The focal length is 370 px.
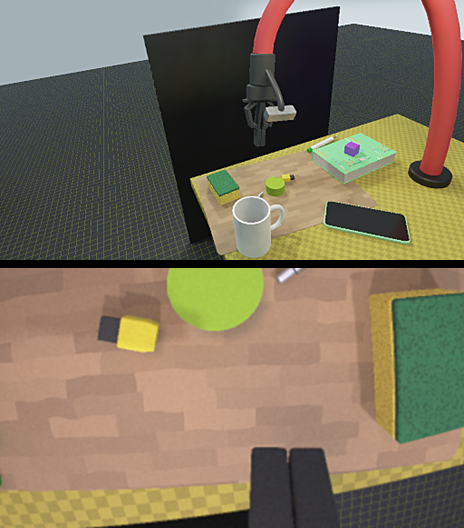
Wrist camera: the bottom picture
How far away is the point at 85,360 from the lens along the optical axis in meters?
0.202

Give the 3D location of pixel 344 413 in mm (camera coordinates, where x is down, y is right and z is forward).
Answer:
(10, 72, 227)

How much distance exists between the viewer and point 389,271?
0.198 meters

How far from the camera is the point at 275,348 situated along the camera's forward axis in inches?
8.23

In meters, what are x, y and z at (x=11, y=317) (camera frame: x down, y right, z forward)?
(-0.048, -0.132, 0.189)

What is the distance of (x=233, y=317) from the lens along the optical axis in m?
0.177

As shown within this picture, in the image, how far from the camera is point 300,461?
0.101 m

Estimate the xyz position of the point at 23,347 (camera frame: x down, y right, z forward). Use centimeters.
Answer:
(-3.1, -12.6, 19.5)

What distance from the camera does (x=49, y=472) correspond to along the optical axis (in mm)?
223

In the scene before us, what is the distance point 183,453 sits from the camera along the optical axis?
0.742 feet

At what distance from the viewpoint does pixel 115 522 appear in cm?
24.1

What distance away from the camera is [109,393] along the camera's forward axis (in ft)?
0.687
